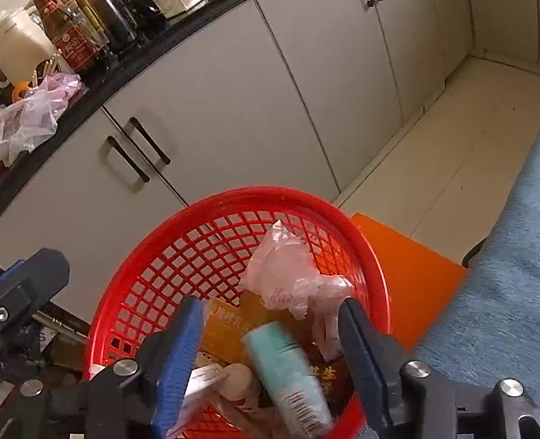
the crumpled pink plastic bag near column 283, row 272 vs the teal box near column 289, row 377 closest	The teal box
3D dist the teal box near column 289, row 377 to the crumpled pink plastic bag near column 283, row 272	0.065 meters
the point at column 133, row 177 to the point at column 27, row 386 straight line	0.616 meters
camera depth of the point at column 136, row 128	0.574 meters
